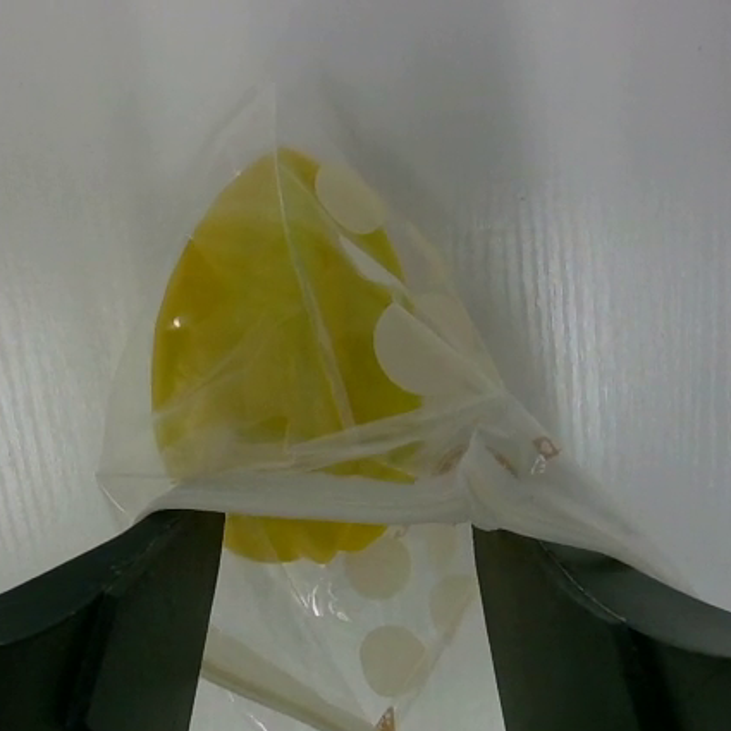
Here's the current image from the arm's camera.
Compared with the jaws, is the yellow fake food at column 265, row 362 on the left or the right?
left
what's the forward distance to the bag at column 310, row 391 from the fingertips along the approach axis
Estimated 15 mm.
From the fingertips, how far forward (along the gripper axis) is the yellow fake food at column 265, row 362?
About 20 mm, forward only.
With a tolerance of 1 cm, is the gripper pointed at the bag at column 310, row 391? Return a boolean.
False
